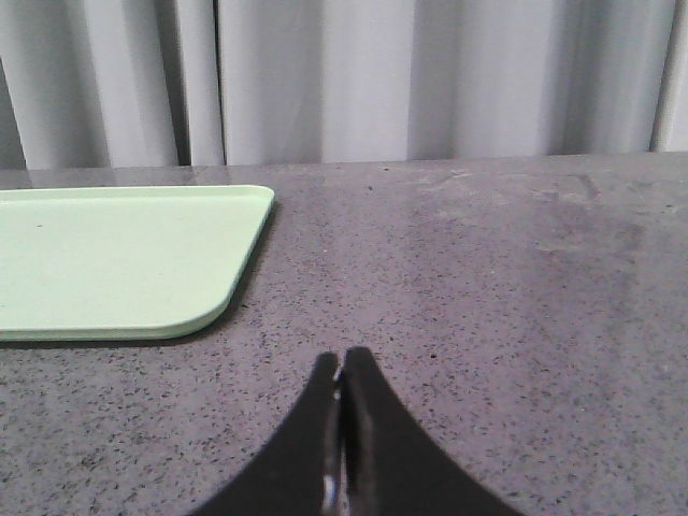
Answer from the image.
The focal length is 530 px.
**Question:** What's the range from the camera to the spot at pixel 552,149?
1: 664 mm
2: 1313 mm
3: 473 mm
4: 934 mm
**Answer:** 1

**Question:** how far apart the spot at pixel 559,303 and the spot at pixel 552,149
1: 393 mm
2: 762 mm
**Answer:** 1

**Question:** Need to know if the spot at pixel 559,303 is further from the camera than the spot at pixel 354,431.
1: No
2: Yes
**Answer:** 2

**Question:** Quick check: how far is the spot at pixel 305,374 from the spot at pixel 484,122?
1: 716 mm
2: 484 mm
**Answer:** 2

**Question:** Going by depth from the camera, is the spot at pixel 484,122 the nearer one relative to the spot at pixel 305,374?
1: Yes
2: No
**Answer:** 2

